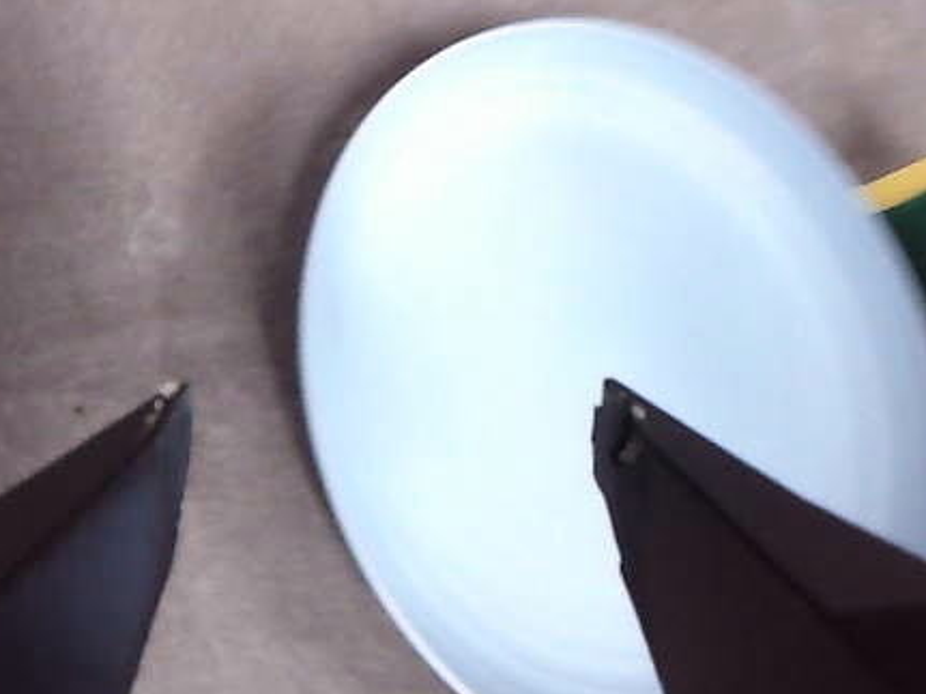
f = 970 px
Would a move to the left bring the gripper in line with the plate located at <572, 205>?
no

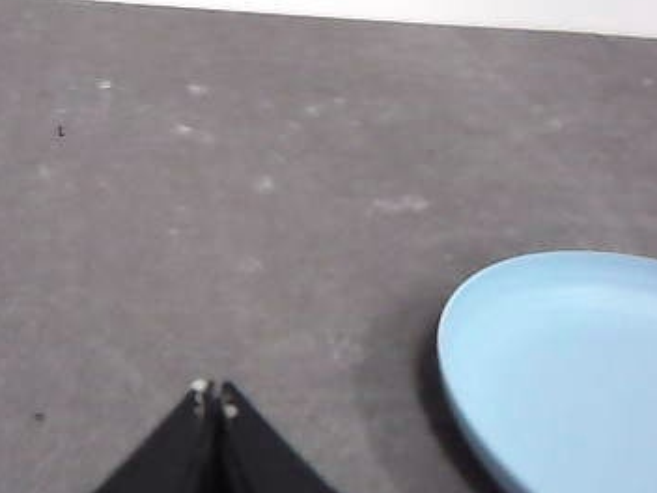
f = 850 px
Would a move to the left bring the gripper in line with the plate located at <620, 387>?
no

